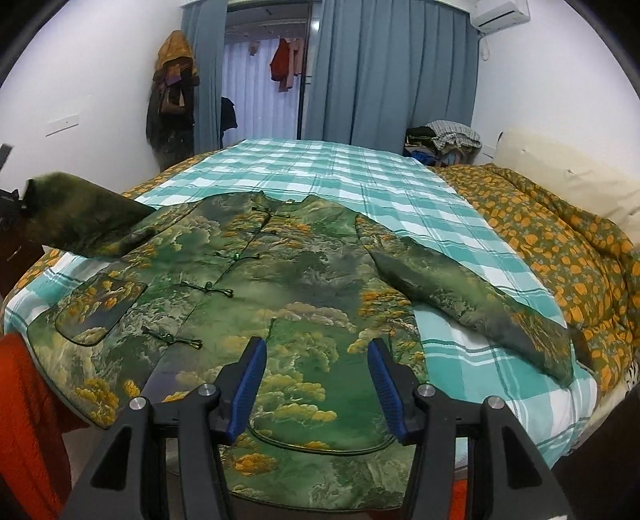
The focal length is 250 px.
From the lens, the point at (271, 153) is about 118.4 cm away.
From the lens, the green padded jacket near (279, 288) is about 31.6 cm away.
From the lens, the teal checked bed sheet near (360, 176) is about 95.9 cm away.
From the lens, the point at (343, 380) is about 21.2 cm away.
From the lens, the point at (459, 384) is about 23.4 cm away.
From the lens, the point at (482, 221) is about 72.5 cm away.
